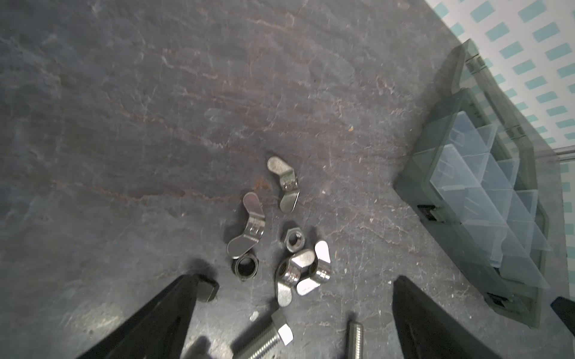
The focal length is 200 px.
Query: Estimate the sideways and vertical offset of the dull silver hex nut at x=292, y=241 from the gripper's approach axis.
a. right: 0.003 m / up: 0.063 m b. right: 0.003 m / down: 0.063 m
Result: b
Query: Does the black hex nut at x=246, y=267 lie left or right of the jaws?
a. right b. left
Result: b
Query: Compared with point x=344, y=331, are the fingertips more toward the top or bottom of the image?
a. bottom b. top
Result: b
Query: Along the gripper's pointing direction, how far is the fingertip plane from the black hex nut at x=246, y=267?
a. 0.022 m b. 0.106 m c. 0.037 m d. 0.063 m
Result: d
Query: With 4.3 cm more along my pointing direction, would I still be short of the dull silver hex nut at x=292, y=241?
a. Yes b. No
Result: a
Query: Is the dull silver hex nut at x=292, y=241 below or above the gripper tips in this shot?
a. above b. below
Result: a
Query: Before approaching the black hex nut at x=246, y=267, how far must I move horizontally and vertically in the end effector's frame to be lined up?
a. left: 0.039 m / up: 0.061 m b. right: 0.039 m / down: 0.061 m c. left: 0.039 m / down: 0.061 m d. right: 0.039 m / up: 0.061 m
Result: c
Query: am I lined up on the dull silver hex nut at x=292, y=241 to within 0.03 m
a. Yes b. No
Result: b
